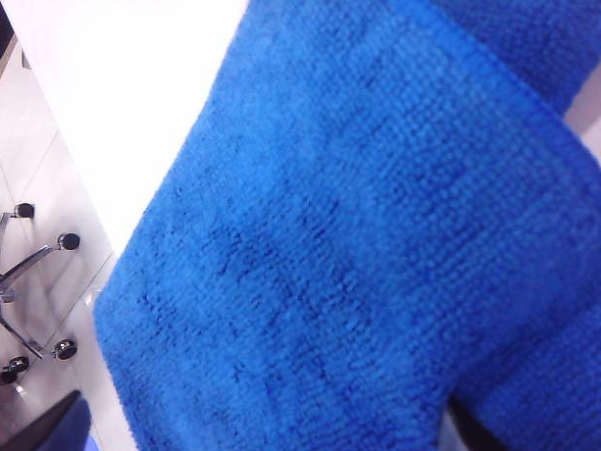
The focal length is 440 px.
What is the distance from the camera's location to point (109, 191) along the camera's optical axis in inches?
8.73

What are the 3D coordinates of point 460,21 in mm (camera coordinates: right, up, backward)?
(35, 44, -97)

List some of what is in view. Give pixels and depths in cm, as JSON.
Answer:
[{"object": "rag", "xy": [354, 253], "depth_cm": 10.5}]

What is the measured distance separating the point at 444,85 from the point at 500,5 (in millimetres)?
21

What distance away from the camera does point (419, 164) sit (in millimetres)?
95

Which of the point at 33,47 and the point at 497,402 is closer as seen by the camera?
the point at 497,402

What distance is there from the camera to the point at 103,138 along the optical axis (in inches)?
8.91

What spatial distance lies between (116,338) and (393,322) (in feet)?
0.362

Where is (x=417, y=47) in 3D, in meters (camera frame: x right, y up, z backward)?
(0.025, 0.039, -0.097)

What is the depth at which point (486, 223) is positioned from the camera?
89mm

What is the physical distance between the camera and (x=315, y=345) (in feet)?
0.368

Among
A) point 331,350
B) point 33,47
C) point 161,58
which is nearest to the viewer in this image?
point 331,350

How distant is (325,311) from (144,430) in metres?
0.089

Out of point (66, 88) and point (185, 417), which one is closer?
point (185, 417)

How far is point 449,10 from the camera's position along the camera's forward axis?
0.321ft

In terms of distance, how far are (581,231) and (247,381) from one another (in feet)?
0.296

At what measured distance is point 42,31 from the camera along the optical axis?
0.884 ft

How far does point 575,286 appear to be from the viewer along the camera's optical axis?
0.284 ft
